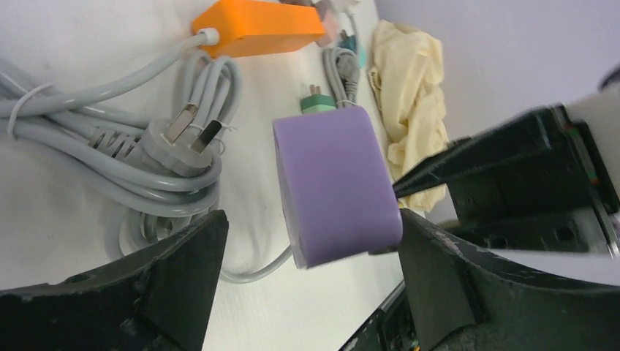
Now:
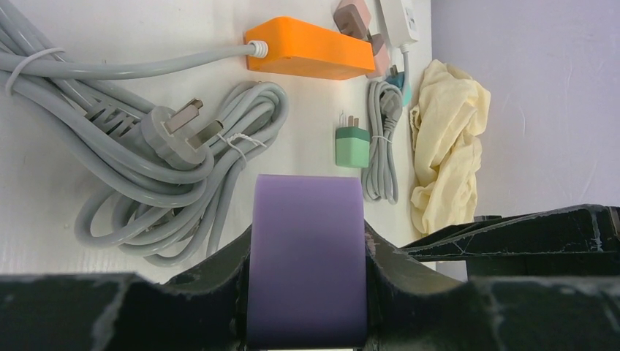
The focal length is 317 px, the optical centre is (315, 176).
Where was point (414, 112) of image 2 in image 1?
[372, 73]
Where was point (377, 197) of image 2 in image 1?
hidden
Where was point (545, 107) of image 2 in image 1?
[494, 43]
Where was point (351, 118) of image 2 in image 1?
[312, 87]
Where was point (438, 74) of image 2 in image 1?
[387, 32]
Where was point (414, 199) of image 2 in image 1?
[391, 157]
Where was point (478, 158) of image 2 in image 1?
[442, 104]
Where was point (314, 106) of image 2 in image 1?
[272, 81]
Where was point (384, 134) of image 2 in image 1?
[348, 97]
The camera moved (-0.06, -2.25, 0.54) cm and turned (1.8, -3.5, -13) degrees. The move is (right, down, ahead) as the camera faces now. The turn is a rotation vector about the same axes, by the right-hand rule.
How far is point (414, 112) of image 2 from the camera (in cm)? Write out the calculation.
Match in image 1: (372, 73)
Lens distortion: small
With the camera's turn undone = (372, 73) rotated by (-1.8, 3.5, 13) degrees = (412, 100)
Shift in y = 100 - 112 = -12 px
Pixels from centre = 100 - 176 = -76 px
Depth = (focal length * move down - pixels from centre * move ahead) / shift = (317 * (-2.25) - (-76) * 0.54) / (-12) = (-713.25 - (-41.04)) / (-12) = -672.21 / (-12) = 56.0 cm
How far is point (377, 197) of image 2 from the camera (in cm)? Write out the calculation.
Match in image 1: hidden, so can't triangulate
Estimated depth ~ 43.3 cm
